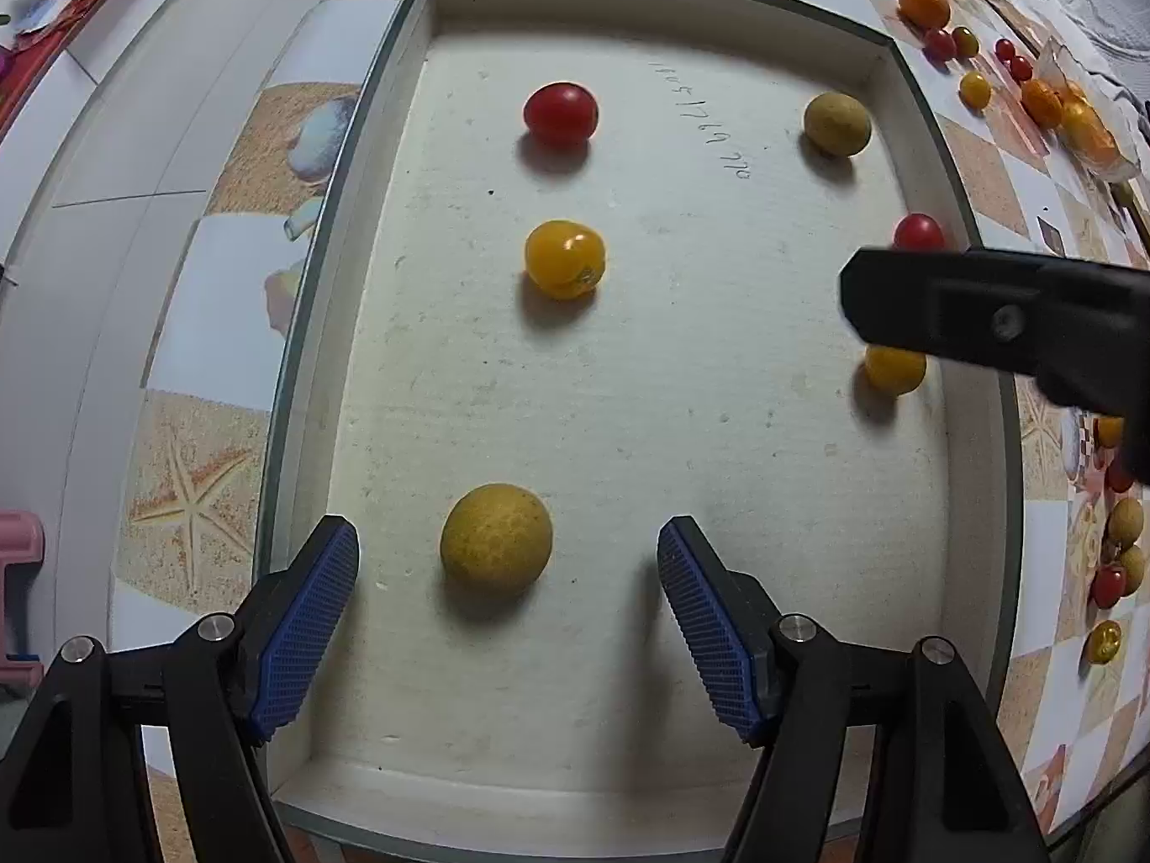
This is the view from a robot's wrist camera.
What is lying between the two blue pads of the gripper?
A round, yellowish-brown fruit is between the blue pads.
Distance from camera: which is greater, the tan longan at (497, 535) or the red tomato at (561, 113)?
the red tomato
0.01 metres: is the yellow tomato at (565, 260) wider than that? (Y/N)
Y
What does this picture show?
It shows a gripper held open above a pale, shallow box with small round fruits scattered inside.
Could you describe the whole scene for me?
A black gripper with blue ridged pads reaches over a shallow, off-white box holding a few small red, yellow and brownish round fruits. The box sits on a checkered covering decorated with seashore designs such as starfish. More small fruits lie outside the box on the right, and another dark mechanical part reaches in from that side.
